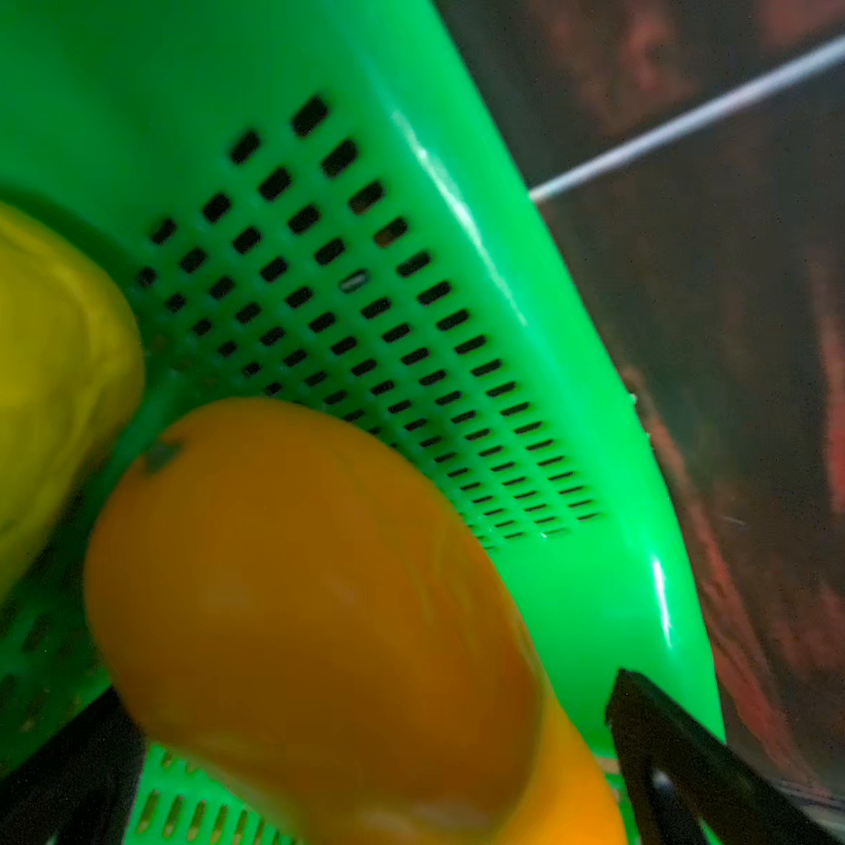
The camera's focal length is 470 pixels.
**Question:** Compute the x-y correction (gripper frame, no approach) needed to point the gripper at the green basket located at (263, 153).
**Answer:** It's 1.8 cm to the left and 9.1 cm up in the gripper's frame.

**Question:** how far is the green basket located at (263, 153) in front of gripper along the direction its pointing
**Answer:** Something like 2.6 cm.

